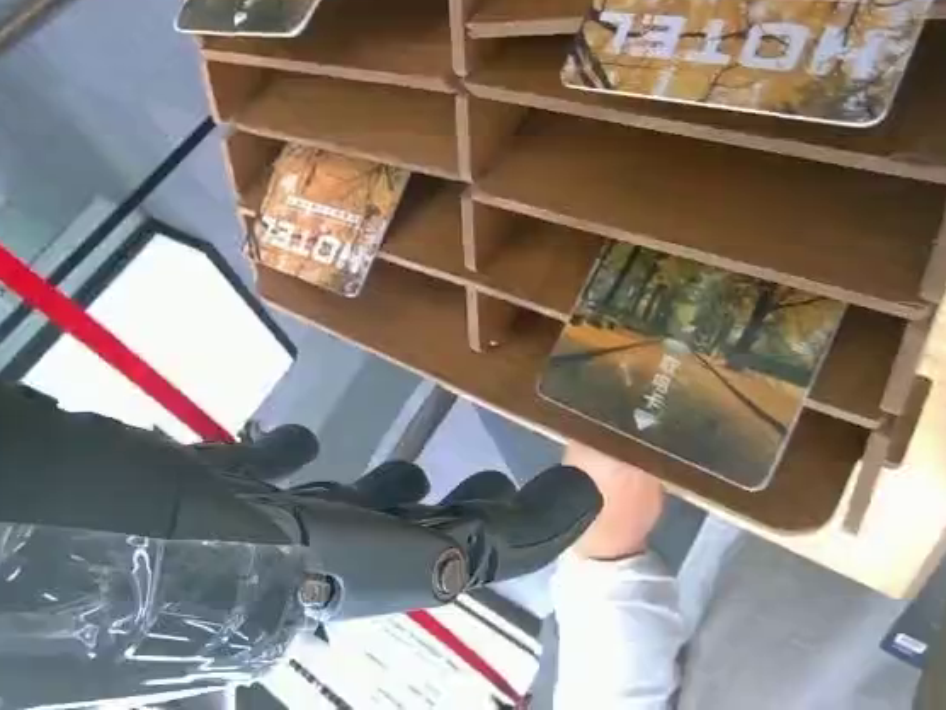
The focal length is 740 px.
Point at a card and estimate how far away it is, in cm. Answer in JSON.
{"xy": [689, 351], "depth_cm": 15.7}
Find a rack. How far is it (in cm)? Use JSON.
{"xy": [844, 211], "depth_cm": 13.9}
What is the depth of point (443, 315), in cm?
21.8
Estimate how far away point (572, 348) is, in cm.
17.0
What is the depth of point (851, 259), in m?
0.133
